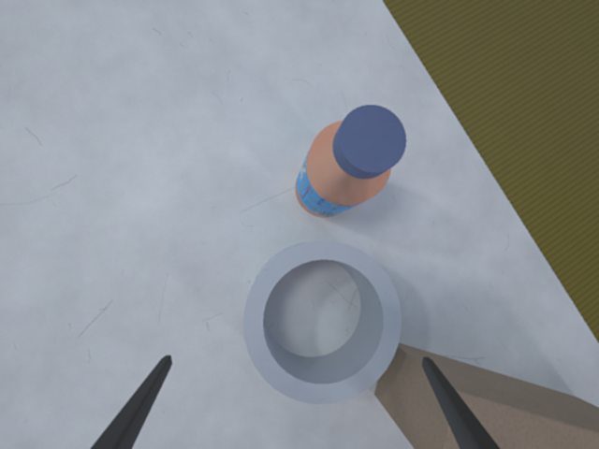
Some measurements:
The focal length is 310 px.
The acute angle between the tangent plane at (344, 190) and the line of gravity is 24°.
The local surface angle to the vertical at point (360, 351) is 0°.
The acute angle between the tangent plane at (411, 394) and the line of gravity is 0°.
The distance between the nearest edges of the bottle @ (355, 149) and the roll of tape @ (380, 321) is 2.0 centimetres.
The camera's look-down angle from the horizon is 83°.
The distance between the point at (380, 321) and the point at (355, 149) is 12.1 centimetres.
